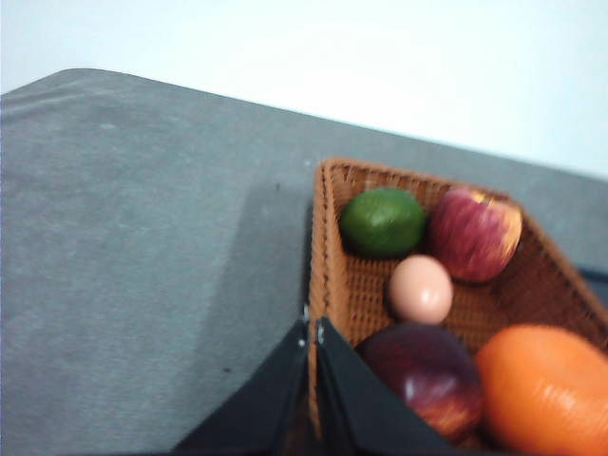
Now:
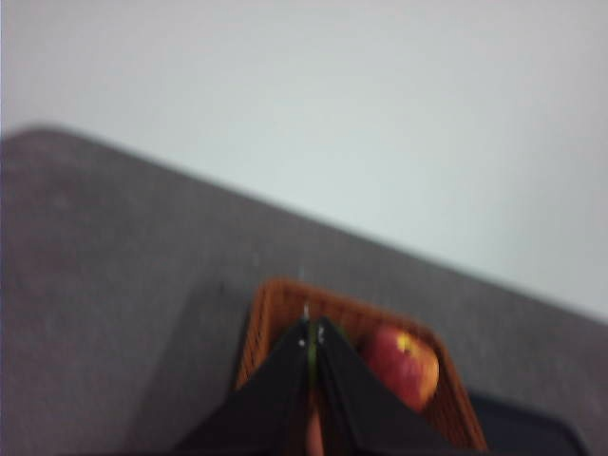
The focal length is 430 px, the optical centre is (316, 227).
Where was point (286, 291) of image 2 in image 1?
[345, 165]
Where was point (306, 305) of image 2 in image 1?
[367, 180]
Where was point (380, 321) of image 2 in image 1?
[449, 186]
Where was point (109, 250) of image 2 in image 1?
[162, 160]
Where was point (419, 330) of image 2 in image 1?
[492, 193]
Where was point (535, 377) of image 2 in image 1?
out of view
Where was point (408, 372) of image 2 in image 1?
[488, 219]
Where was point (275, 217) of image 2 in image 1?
[319, 126]
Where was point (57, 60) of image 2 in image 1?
out of view
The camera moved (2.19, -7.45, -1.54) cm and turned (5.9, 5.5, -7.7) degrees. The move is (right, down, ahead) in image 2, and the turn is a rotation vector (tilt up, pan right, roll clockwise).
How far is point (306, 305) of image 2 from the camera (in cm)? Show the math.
Same point in image 1: (367, 180)
Lens distortion: small
With the camera's turn undone = (367, 180) rotated by (-5.9, -5.5, 7.7) degrees = (328, 229)
Shift in y = 229 - 305 = -76 px
Pixels from centre = 229 - 227 = 2 px
Depth = (focal length * move down - pixels from centre * move ahead) / shift = (430 * (-7.45) - 2 * (-1.54)) / (-76) = (-3203.5 - (-3.08)) / (-76) = -3200.42 / (-76) = 42.1 cm
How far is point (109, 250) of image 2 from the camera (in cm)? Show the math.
Same point in image 1: (162, 160)
Lens distortion: small
With the camera's turn undone = (162, 160) rotated by (-5.9, -5.5, 7.7) degrees = (124, 180)
Shift in y = 180 - 250 = -70 px
Pixels from centre = 180 - 227 = -47 px
Depth = (focal length * move down - pixels from centre * move ahead) / shift = (430 * (-7.45) - (-47) * (-1.54)) / (-70) = (-3203.5 - 72.38) / (-70) = -3275.88 / (-70) = 46.8 cm
